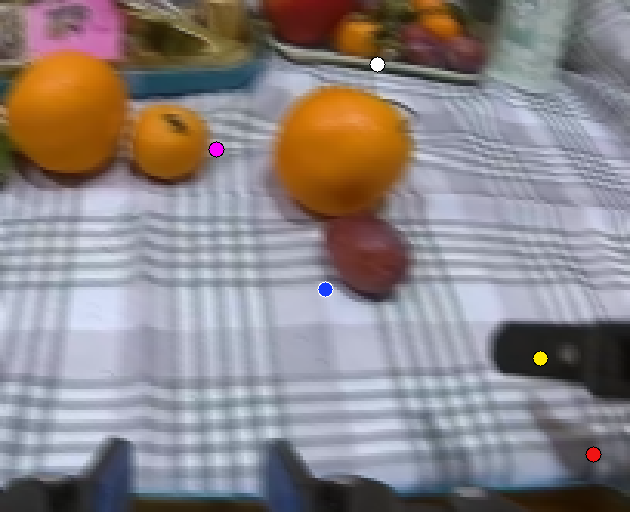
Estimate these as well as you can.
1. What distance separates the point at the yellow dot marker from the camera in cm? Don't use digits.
seventeen centimetres
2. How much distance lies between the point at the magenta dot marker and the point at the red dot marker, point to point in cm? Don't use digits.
twenty-seven centimetres
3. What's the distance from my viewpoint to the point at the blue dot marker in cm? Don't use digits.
twenty-eight centimetres
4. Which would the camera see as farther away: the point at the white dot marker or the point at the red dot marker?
the point at the white dot marker
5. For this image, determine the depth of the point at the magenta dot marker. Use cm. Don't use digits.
thirty-five centimetres
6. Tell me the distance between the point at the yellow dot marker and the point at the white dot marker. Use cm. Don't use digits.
thirty-two centimetres
